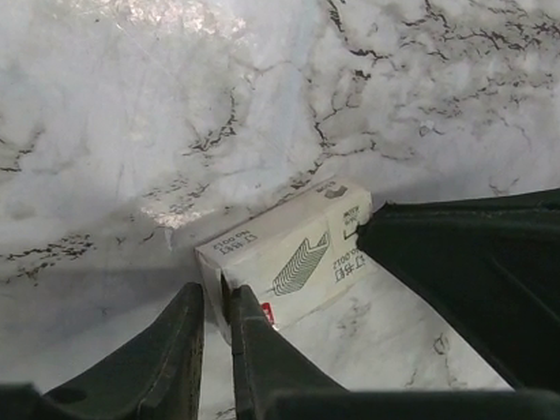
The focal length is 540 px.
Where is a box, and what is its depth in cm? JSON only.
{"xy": [297, 257], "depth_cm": 15.8}
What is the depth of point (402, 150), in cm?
18.7
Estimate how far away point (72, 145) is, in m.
0.129
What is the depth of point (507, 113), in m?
0.211
